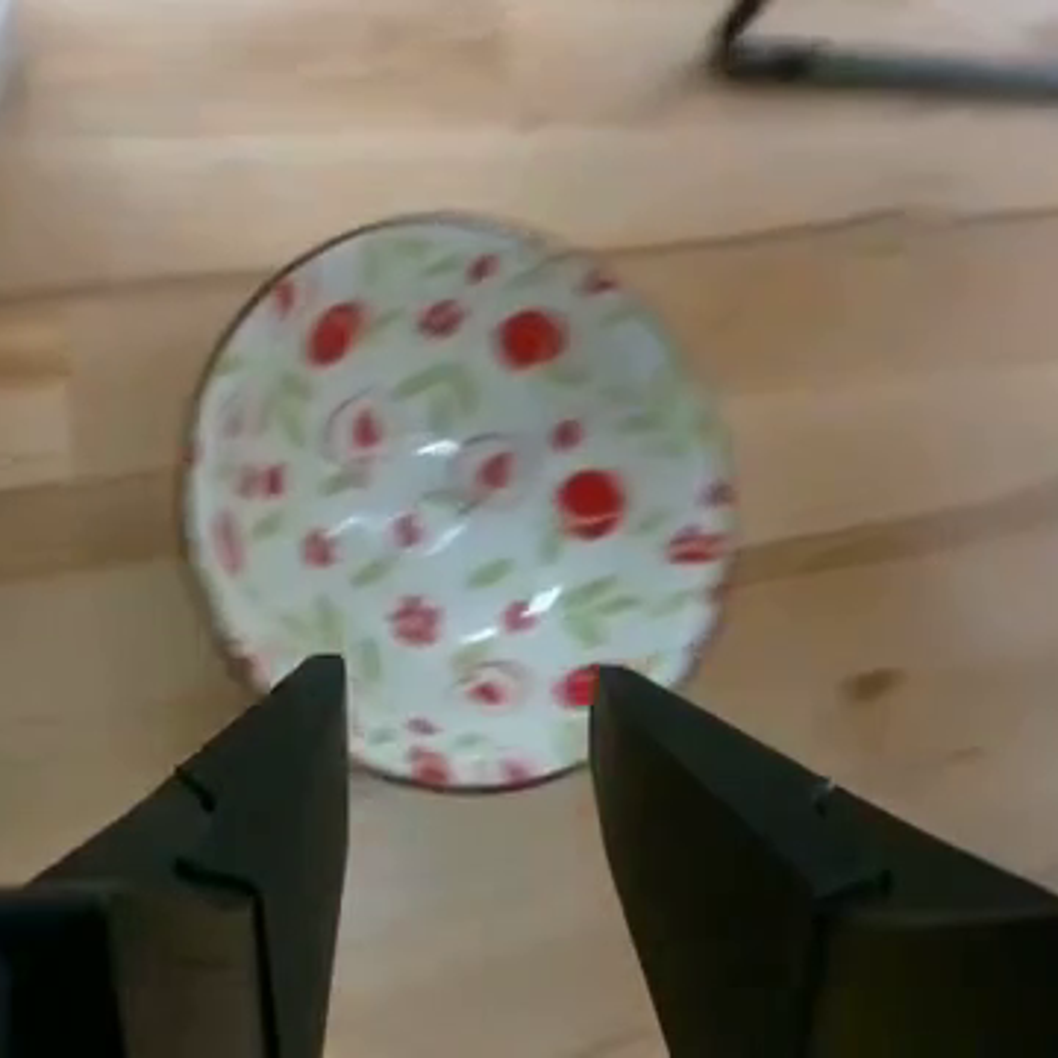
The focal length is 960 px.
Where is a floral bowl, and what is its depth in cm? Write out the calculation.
Location: (462, 498)
Endpoints: (241, 673), (664, 327)
Apparent size = sqrt((664 - 241)**2 + (673 - 327)**2) = 546 px
Actual size ~ 11.8 cm
Distance = focal length * actual size / apparent size = 960 * 11.8 / 546 = 20.7 cm
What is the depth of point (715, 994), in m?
0.075
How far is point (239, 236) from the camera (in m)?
0.244
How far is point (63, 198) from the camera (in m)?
0.232
